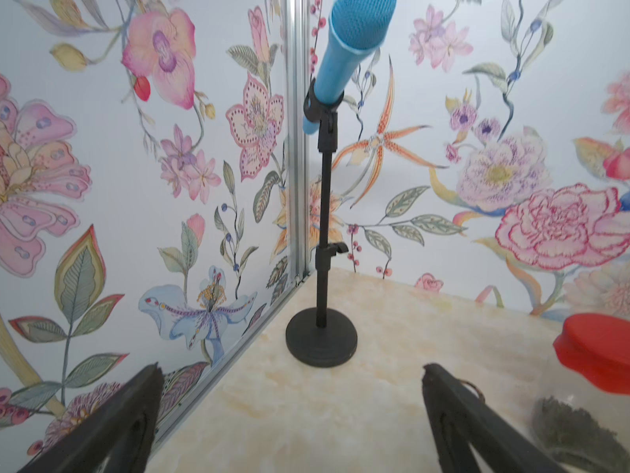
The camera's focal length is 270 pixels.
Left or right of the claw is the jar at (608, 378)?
From what I can see, right.
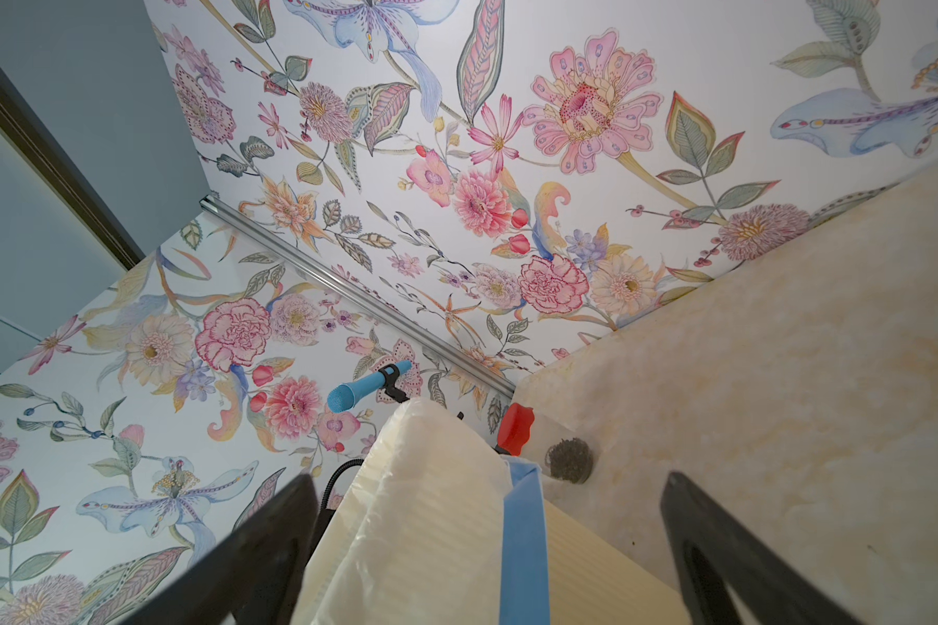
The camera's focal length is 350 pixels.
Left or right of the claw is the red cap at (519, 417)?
From what I can see, right.
